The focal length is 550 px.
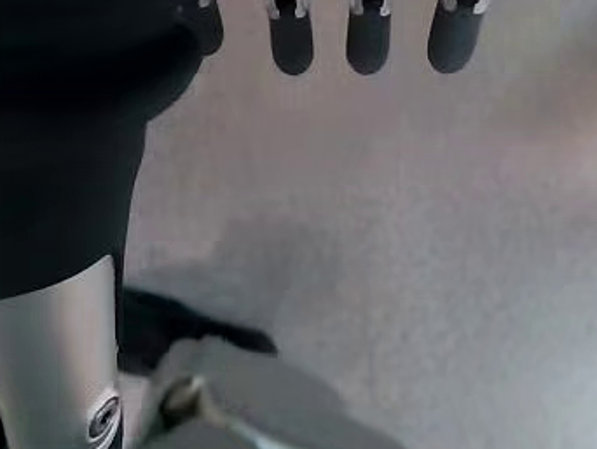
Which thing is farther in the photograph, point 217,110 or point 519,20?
point 519,20

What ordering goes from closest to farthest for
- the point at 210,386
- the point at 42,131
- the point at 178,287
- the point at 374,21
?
the point at 42,131 → the point at 374,21 → the point at 210,386 → the point at 178,287

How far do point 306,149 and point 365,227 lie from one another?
10.7 cm

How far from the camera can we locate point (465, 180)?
0.62m

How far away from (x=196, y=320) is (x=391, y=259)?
0.21 metres

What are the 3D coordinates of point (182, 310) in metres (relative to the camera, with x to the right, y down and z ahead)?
(-0.114, 0.084, 0.553)

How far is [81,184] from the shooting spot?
0.07 meters

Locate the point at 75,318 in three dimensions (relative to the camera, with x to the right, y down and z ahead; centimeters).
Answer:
(-3.2, 1.4, 8.3)

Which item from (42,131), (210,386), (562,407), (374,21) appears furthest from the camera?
(562,407)

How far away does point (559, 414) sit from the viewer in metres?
0.62

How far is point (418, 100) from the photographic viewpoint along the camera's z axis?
24.58 inches

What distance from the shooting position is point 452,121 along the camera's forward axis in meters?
0.63

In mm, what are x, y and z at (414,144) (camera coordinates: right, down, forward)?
(132, -91, 618)

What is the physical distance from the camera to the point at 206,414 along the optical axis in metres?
0.28

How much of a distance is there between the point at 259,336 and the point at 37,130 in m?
0.51

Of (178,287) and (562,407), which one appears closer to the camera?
(178,287)

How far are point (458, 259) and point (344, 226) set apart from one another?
5.29 inches

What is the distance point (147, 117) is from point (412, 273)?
0.55m

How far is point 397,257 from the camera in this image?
0.60 meters

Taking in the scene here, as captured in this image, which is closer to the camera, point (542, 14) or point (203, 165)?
point (203, 165)

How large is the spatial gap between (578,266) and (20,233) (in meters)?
0.68

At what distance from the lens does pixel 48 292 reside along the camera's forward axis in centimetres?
7.8

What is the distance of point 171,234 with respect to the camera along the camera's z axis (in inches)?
22.00
